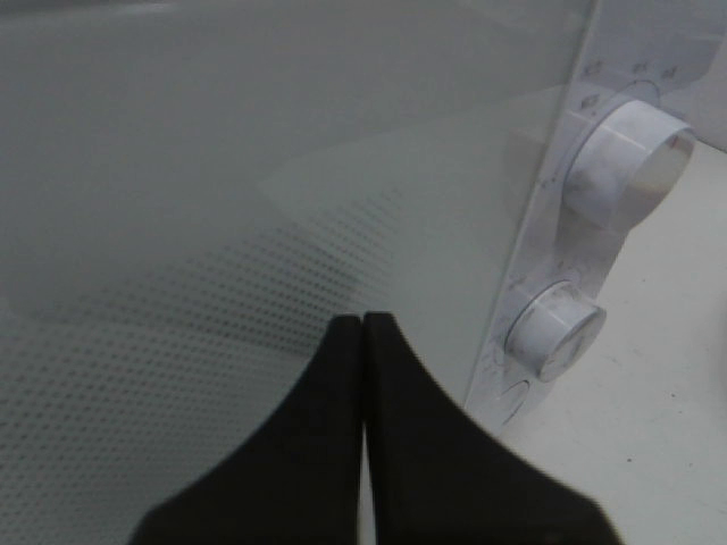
Estimate the distance between the camera and pixel 468,462.
a: 6.7 centimeters
b: 3.2 centimeters
a
How far away from the viewer does pixel 332,58 sit?
a: 46.8 centimeters
b: 10.3 centimeters
c: 21.9 centimeters
d: 99.8 centimeters
b
what depth is pixel 86,349 at
a: 20.7 centimeters
b: 9.8 centimeters
b
Please verify whether the lens is less than 4 centimeters from pixel 19,320.
a: Yes
b: No
b
From where this photo was taken, how far away is pixel 223,333?
a: 95.4 centimeters
b: 47.2 centimeters
c: 11.6 centimeters
d: 23.4 centimeters
c
What's the camera's distance to pixel 211,143?
a: 16.7 centimeters
b: 9.5 centimeters
b
For the log: distance between pixel 86,349 and pixel 332,58?
a: 6.7 centimeters
b: 4.8 centimeters
c: 9.4 centimeters
d: 3.4 centimeters
a
